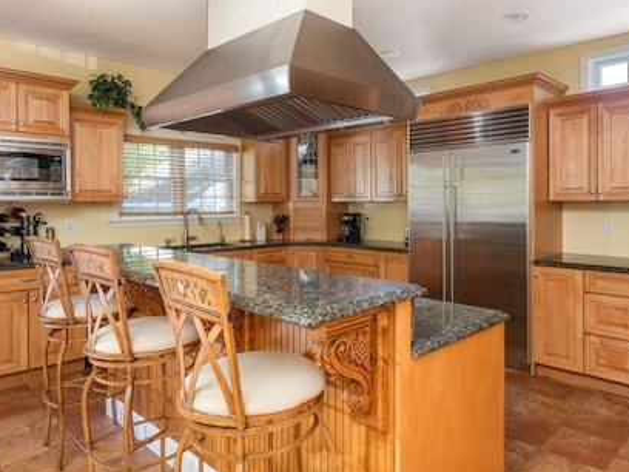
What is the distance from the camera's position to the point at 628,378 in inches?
121

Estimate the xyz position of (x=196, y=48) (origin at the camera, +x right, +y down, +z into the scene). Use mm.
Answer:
(-1018, -1660, 4159)

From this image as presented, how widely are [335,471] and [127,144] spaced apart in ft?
13.3

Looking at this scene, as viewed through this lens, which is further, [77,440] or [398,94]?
[77,440]

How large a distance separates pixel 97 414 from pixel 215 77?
247cm

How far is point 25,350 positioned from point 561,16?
476cm

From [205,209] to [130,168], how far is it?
887 millimetres

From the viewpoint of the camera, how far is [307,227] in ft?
18.3

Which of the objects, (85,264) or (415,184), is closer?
(85,264)

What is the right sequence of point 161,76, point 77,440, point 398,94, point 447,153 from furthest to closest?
point 161,76, point 447,153, point 77,440, point 398,94

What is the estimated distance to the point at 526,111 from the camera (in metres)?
3.42

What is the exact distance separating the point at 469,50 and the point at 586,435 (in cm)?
313

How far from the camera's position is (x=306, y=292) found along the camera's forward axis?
1.60 metres

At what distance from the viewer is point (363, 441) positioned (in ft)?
5.48

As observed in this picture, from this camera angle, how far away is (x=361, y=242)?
5282 mm

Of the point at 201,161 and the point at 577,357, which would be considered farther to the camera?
the point at 201,161

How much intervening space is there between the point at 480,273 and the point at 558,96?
1.66 m

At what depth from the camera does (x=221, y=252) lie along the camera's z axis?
4.86 metres

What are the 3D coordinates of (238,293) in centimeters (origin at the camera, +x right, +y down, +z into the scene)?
(-24, 19, 161)

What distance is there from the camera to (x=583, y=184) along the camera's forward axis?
11.2 feet

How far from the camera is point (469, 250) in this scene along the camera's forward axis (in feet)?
12.7

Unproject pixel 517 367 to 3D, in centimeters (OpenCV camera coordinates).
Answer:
(168, 109, 371)

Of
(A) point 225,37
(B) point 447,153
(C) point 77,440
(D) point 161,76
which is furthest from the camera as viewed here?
(D) point 161,76
